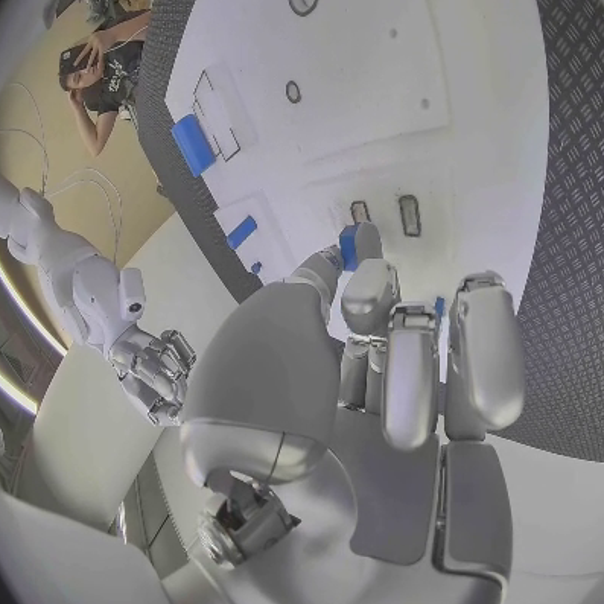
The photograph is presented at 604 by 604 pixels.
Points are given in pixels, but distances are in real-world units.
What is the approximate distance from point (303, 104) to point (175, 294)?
1118mm

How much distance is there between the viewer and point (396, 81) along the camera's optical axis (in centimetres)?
6.9

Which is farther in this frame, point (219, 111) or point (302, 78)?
point (219, 111)

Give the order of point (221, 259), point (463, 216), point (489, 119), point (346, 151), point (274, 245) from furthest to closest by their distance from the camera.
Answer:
1. point (221, 259)
2. point (274, 245)
3. point (346, 151)
4. point (463, 216)
5. point (489, 119)

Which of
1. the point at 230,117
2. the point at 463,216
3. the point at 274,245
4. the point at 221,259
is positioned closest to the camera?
the point at 463,216

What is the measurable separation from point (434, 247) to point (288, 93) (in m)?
0.12

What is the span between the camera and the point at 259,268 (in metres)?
0.30

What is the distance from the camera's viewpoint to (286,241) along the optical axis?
0.748ft

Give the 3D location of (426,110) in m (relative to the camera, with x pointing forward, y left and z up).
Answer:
(0.068, -0.056, 0.072)

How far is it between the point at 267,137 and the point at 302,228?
7.5 cm

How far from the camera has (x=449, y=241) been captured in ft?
0.33

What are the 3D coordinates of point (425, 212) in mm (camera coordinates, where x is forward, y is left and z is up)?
(102, -71, 42)

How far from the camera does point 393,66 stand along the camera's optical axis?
0.213ft

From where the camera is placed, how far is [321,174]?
0.458ft

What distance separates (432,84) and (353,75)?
4.1cm

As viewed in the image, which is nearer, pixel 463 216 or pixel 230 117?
pixel 463 216

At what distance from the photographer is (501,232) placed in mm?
76

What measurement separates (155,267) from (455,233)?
1.23 meters

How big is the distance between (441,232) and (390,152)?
0.160 feet

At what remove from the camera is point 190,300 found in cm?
103.9

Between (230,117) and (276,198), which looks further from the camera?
(276,198)

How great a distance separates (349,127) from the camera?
0.329 ft

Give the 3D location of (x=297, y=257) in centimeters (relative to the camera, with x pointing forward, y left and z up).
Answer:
(23.3, 0.5, 4.0)
